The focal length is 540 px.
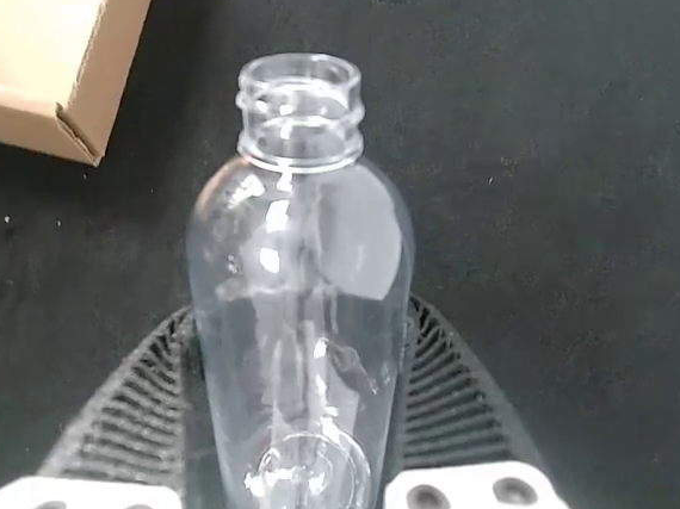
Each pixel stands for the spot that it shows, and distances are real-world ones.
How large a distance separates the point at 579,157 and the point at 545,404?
4.23 inches

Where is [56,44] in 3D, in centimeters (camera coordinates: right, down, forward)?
(-12.3, -9.1, 23.0)

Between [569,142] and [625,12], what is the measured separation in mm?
73

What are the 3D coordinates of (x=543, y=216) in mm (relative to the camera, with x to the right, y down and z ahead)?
(88, -17, 237)

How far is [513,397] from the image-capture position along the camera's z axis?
223 millimetres

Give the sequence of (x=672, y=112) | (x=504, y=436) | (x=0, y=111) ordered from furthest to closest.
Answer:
(x=672, y=112), (x=0, y=111), (x=504, y=436)

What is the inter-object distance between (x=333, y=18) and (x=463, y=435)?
0.206 m

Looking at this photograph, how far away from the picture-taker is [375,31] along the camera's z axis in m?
0.244

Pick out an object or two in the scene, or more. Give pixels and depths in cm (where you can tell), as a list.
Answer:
- box (32, 51): 22.9 cm
- bottle (301, 300)

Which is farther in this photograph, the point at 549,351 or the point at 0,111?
the point at 549,351

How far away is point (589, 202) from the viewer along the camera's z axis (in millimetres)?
240

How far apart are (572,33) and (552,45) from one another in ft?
0.038

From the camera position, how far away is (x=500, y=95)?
244mm

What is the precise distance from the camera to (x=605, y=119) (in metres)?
0.247

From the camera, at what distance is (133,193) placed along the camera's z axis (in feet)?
0.733

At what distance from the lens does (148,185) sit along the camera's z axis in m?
0.225

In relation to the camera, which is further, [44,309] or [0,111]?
[44,309]

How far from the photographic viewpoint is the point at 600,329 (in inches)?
9.11
